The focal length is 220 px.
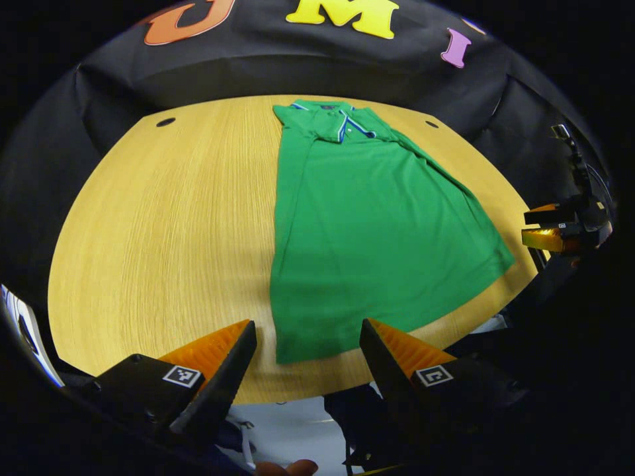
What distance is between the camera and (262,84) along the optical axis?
1.517 ft

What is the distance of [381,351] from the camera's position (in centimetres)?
10.3

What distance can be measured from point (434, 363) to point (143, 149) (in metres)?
0.545

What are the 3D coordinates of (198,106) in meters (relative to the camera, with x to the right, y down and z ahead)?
(-0.344, -0.444, 0.431)

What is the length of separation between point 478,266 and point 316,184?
0.876 ft

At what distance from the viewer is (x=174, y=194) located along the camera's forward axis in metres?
0.233

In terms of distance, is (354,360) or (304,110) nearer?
(354,360)

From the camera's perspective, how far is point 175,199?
9.03 inches

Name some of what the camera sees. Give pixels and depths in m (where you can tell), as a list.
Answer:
- green polo shirt (367, 232): 0.242 m
- pale floor (286, 430)
- wooden table (168, 238): 0.198 m

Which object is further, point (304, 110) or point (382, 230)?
point (304, 110)

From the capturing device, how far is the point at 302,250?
0.711ft

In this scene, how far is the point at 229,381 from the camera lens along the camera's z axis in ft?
0.255

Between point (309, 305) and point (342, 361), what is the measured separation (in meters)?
0.069

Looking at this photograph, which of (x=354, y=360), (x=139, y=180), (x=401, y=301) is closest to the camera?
(x=354, y=360)

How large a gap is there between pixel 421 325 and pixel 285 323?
0.142 metres

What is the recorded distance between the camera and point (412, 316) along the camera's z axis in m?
0.192

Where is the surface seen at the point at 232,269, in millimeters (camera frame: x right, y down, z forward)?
(-84, 35, 195)

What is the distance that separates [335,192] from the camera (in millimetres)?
271
